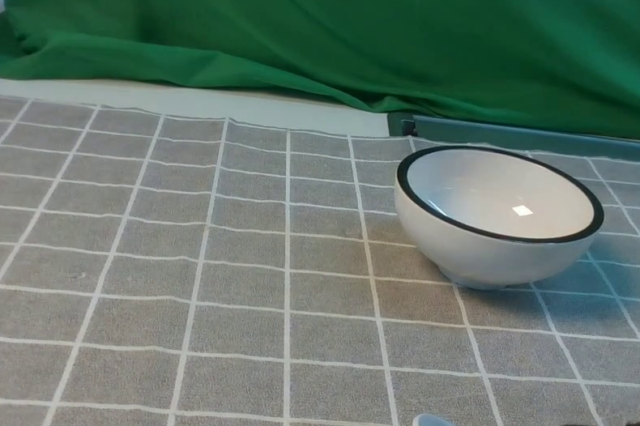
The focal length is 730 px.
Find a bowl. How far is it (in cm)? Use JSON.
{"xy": [499, 217], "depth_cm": 43.7}
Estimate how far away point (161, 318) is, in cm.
35.4
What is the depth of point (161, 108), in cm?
56.2
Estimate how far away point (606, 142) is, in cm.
62.5
